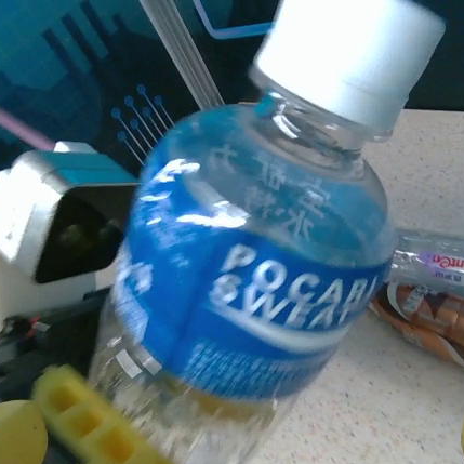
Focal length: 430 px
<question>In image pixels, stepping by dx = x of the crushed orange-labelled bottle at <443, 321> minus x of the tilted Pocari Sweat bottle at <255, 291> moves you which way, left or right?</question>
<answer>right</answer>
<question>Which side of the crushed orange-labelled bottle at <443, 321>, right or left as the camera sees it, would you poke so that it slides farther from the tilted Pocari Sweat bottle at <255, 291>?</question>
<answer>left</answer>
